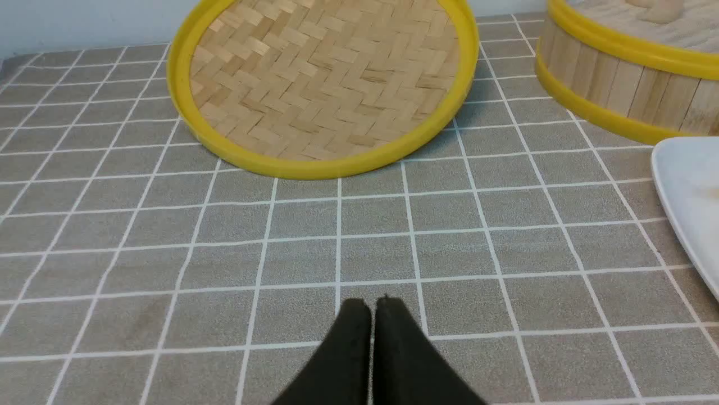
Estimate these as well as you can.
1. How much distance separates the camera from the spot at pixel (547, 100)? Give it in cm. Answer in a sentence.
The spot at pixel (547, 100) lies at roughly 41.7 cm from the camera.
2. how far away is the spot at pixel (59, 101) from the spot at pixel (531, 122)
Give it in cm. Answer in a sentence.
As the crow flies, the spot at pixel (531, 122) to the spot at pixel (59, 101) is 39.2 cm.
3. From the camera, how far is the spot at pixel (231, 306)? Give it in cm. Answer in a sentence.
By my estimate, the spot at pixel (231, 306) is 27.2 cm from the camera.
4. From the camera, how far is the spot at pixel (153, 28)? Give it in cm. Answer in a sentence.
The distance from the camera to the spot at pixel (153, 28) is 52.8 cm.
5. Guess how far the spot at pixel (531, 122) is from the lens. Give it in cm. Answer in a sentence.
The spot at pixel (531, 122) appears at a camera distance of 39.5 cm.
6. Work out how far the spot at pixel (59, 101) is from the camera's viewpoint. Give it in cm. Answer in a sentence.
The distance from the camera to the spot at pixel (59, 101) is 43.5 cm.
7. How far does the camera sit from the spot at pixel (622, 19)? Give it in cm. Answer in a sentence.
The spot at pixel (622, 19) lies at roughly 35.8 cm from the camera.
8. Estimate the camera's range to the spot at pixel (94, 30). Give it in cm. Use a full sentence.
The camera's distance to the spot at pixel (94, 30) comes out to 52.1 cm.
